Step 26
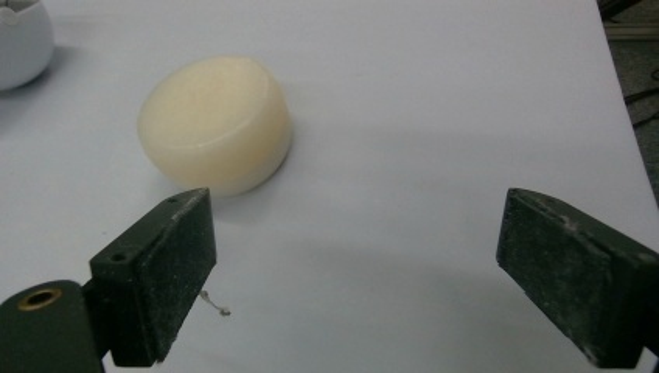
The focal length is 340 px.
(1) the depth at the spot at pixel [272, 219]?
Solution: 6 inches
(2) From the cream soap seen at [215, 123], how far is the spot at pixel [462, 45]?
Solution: 5 inches
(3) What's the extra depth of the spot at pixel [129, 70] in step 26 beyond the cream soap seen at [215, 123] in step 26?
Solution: 4 inches
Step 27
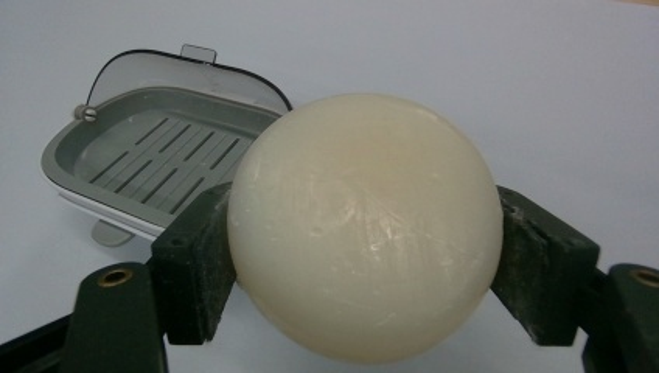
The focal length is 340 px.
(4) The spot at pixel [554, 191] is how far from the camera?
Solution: 7 inches
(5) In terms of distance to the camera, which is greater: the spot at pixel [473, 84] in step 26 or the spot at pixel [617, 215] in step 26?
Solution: The spot at pixel [473, 84] in step 26
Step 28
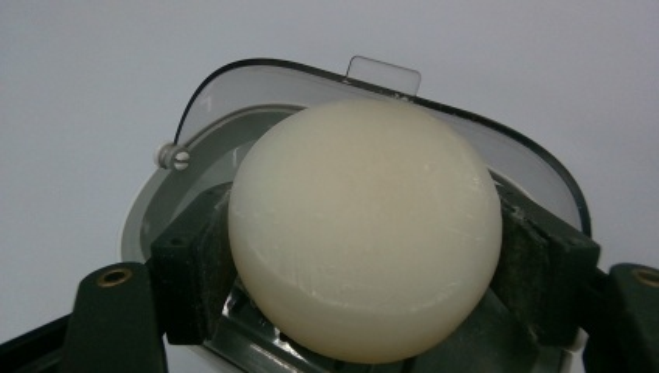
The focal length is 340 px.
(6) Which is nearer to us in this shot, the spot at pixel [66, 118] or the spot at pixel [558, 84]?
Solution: The spot at pixel [558, 84]
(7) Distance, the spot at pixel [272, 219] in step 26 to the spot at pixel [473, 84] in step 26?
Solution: 5 inches
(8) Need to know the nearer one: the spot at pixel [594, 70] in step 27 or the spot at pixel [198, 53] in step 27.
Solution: The spot at pixel [198, 53] in step 27
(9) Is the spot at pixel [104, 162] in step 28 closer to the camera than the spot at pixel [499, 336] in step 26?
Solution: Nope
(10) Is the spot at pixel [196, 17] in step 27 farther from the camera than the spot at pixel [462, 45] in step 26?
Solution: Yep
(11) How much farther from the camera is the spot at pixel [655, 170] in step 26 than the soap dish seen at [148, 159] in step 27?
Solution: 26 inches
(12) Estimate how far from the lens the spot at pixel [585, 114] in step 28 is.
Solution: 6 inches
